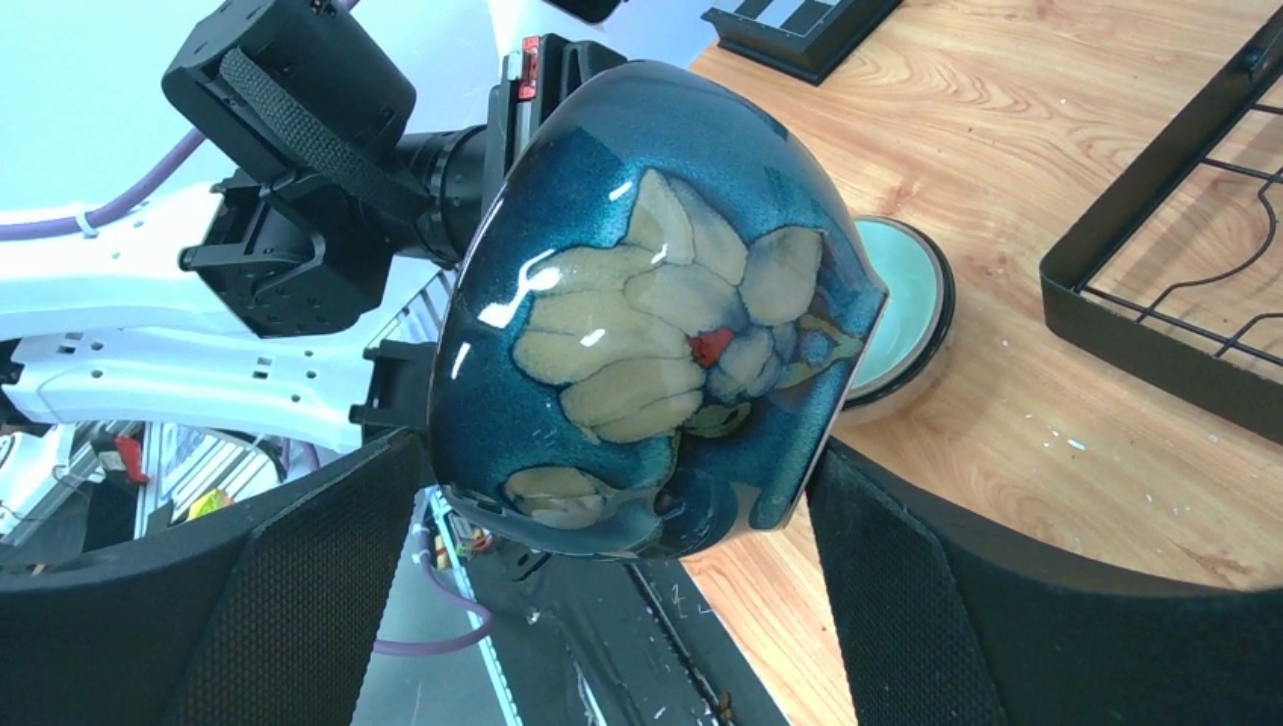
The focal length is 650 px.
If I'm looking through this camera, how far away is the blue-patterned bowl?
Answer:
11.1 cm
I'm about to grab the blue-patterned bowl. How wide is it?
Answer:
7.5 cm
